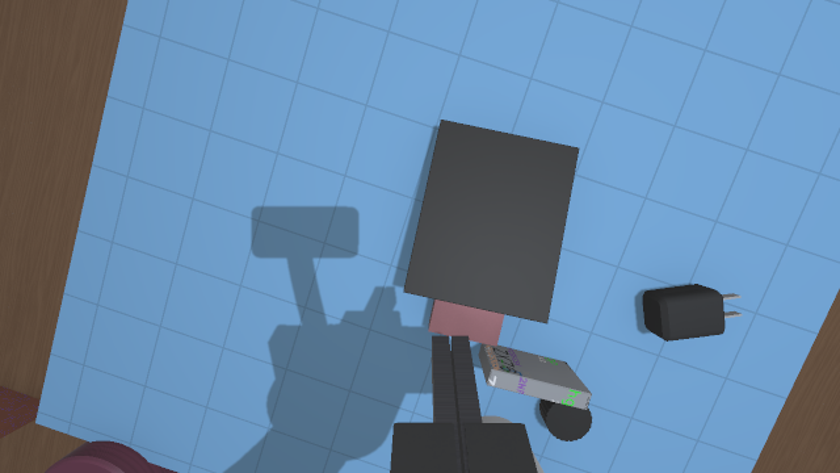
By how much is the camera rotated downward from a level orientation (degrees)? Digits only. 84
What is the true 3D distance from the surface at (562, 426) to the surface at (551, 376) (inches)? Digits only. 2
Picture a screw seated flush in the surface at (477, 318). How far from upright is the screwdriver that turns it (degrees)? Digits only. 0
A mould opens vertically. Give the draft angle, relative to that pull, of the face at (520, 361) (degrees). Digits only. 0
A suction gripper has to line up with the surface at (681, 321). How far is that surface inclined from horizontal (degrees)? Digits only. 0
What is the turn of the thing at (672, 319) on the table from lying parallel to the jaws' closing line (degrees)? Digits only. 9
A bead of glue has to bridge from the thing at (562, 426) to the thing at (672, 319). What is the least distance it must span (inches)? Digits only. 3
